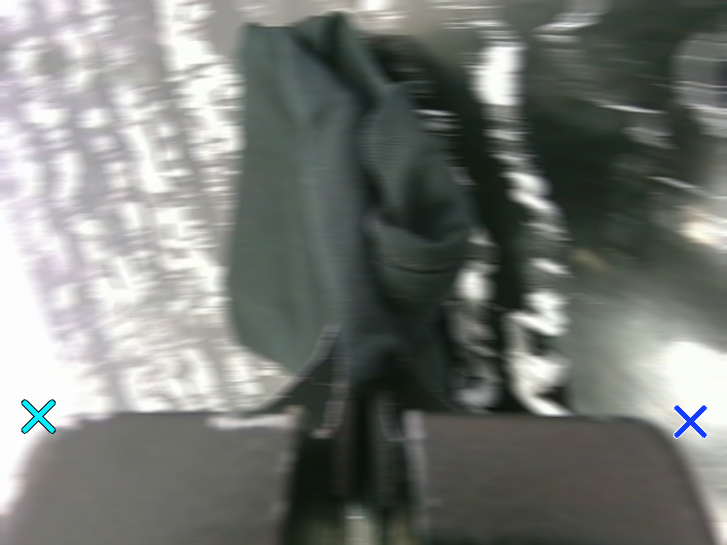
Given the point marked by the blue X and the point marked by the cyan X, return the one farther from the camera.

The point marked by the cyan X.

